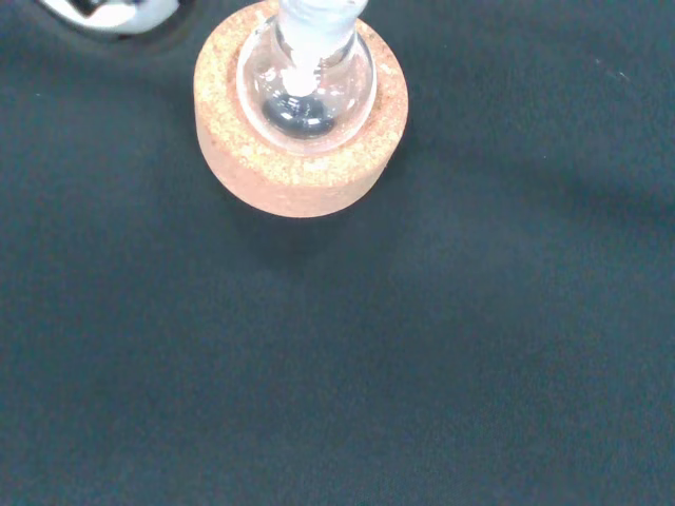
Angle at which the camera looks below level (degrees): 70
